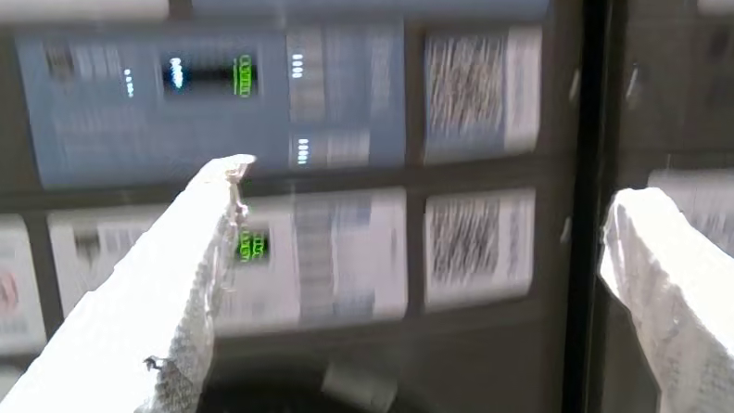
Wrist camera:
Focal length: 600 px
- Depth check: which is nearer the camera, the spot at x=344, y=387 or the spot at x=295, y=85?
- the spot at x=295, y=85
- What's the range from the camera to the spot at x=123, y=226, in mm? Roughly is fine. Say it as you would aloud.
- four hundred forty-one millimetres
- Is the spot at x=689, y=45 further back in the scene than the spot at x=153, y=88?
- yes
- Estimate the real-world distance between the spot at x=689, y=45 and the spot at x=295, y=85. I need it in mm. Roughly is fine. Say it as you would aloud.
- three hundred sixteen millimetres
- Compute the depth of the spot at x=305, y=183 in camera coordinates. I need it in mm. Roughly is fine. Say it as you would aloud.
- four hundred sixty millimetres
